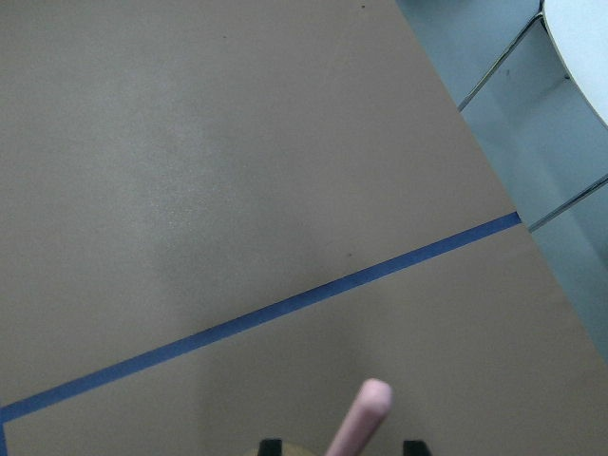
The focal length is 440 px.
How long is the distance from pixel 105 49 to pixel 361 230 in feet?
0.89

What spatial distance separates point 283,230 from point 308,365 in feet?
0.33

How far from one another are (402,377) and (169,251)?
19.0cm

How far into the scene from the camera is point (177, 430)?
0.29 meters

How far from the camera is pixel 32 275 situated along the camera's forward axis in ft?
1.03

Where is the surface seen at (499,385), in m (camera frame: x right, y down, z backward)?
(0.136, 0.111, -0.307)

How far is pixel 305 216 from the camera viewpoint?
1.122 ft

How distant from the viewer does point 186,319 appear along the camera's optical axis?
31.0 centimetres

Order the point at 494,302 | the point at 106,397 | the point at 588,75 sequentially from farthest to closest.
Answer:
the point at 588,75, the point at 494,302, the point at 106,397

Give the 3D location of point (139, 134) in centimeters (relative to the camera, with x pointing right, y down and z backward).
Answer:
(-13.5, -7.5, -35.8)

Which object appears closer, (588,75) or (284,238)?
(284,238)

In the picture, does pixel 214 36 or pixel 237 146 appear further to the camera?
pixel 214 36

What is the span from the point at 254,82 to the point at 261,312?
0.20 metres

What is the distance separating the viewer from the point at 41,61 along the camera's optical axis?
376 mm

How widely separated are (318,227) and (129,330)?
15.4 centimetres

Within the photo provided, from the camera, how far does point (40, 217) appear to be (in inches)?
12.98

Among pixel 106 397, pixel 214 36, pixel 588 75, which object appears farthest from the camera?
pixel 588 75

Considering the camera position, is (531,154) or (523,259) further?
(531,154)

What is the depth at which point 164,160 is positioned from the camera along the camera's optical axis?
0.35 metres

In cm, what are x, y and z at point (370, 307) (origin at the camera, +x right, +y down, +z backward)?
(4.8, 5.9, -32.1)

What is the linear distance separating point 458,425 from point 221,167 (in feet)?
0.84

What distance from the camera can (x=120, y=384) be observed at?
11.56 inches

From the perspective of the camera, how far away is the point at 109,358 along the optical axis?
0.30 meters
